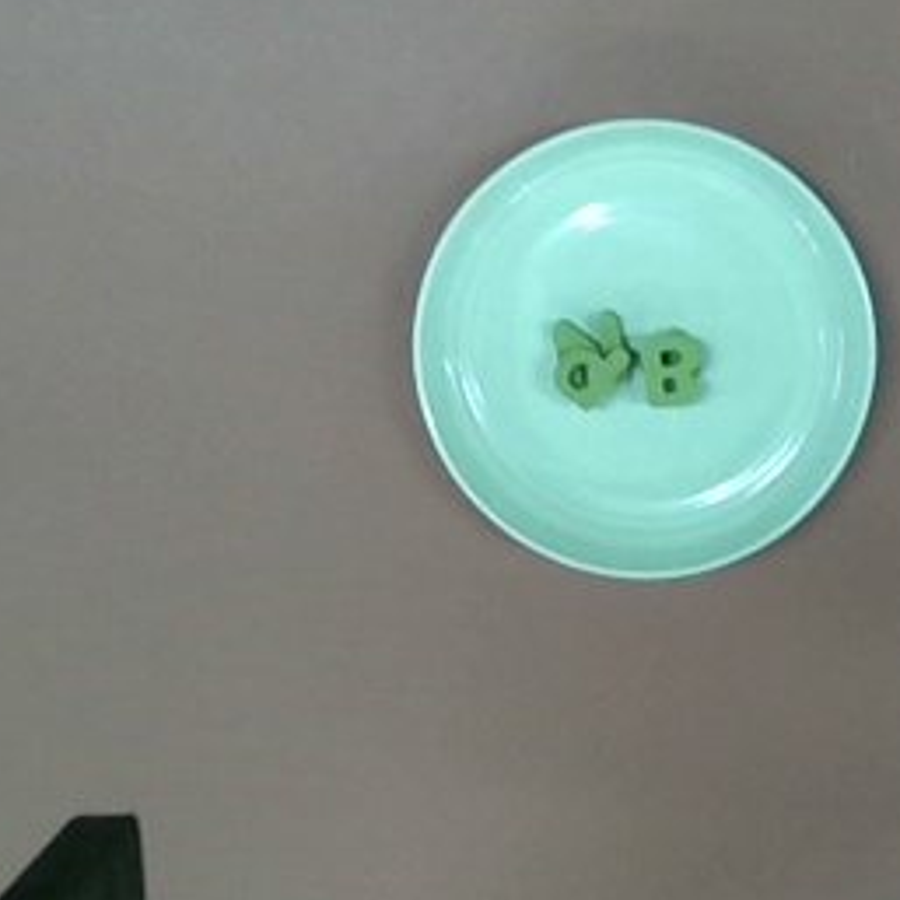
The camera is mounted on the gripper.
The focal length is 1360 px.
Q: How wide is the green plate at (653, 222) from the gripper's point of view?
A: about 19.9 cm
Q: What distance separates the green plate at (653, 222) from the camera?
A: about 59.8 cm
